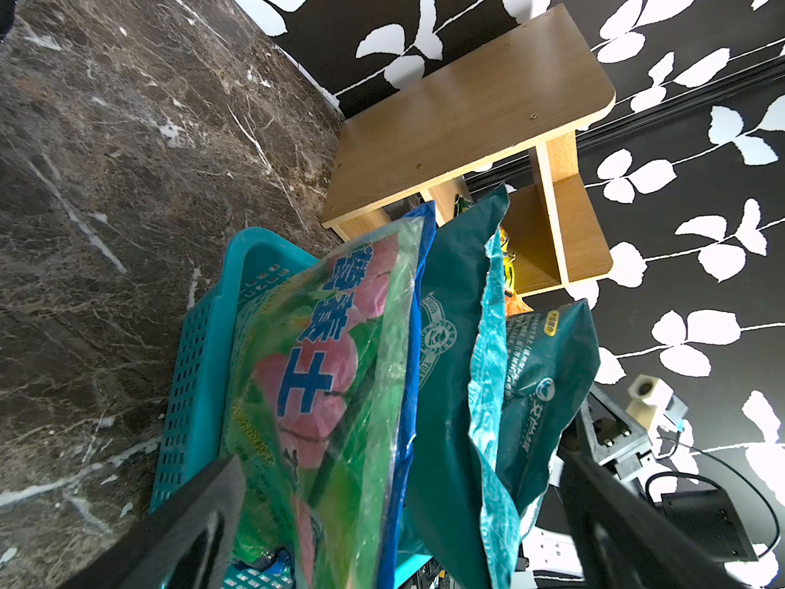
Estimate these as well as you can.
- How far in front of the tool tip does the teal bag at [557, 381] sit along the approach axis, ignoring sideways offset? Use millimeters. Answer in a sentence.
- Only counting the approach direction, the teal bag at [557, 381] is forward of the fingertip plane by 92 mm.
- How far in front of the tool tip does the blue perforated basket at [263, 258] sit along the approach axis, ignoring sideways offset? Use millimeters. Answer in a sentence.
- Only counting the approach direction, the blue perforated basket at [263, 258] is forward of the fingertip plane by 167 mm.
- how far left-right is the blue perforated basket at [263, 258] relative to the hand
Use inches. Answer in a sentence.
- Centering the tool tip on the blue perforated basket at [263, 258] calls for a sideways translation of 4.1 in left.
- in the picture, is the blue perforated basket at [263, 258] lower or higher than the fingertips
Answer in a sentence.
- The blue perforated basket at [263, 258] is higher in the picture.
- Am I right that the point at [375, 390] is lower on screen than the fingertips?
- No.
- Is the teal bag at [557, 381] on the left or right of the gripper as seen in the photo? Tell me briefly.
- The teal bag at [557, 381] lies to the gripper's right.
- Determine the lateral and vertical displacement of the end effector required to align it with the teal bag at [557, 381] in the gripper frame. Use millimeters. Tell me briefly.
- Go 94 mm right and 51 mm down.
